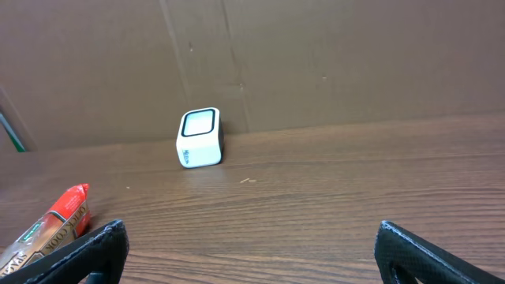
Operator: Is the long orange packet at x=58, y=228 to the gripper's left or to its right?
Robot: For the long orange packet at x=58, y=228, it's left.
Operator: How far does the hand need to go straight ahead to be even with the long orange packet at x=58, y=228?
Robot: It's 19.8 centimetres.
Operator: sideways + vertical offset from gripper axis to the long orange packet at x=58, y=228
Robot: Shift 27.0 centimetres to the left and 18.8 centimetres down.
